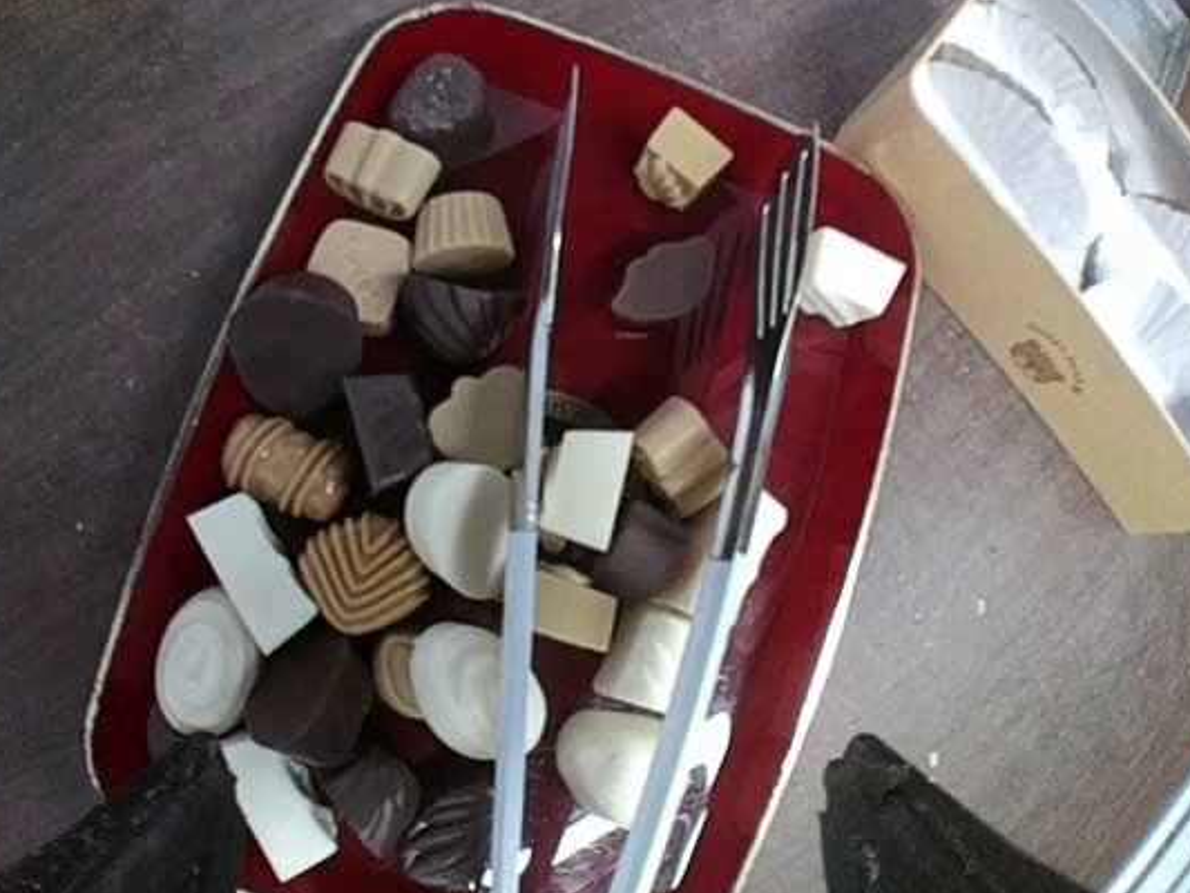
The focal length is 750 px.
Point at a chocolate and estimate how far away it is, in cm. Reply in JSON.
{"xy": [293, 335], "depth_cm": 16.3}
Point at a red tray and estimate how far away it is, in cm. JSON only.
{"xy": [845, 385], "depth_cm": 20.1}
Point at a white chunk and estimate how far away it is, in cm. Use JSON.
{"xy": [240, 543], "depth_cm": 16.0}
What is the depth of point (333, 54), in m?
0.20
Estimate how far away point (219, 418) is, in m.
0.17
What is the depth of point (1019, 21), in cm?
21.6
